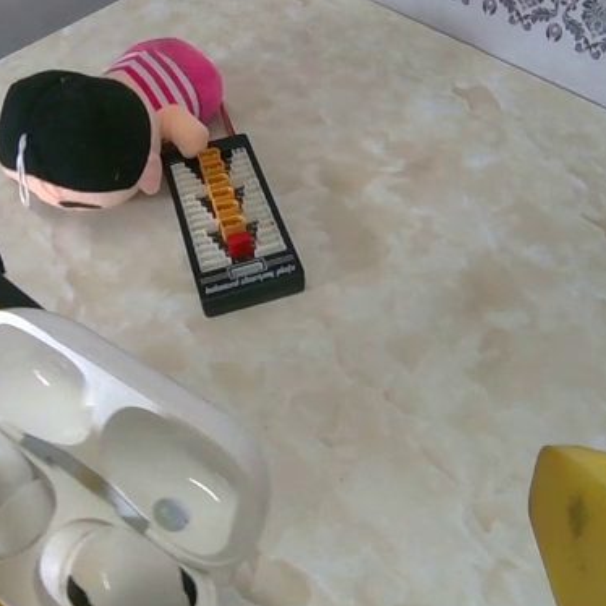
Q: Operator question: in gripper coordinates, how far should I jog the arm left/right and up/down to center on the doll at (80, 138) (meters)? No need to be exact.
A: 0.11 meters to the left and 0.05 meters down
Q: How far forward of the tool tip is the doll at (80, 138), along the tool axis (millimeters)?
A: 321 millimeters
